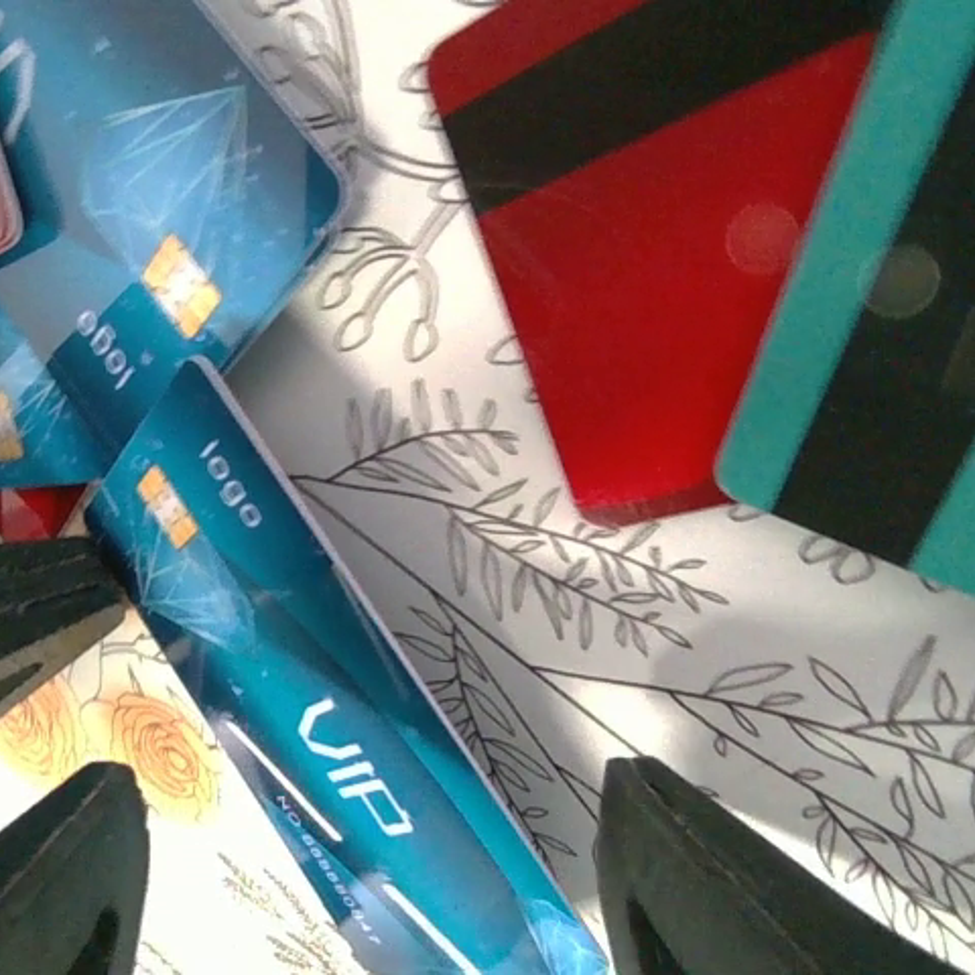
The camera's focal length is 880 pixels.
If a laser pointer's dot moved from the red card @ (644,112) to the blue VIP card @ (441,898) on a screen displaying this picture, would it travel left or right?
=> left
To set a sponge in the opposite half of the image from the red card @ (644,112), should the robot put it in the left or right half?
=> left
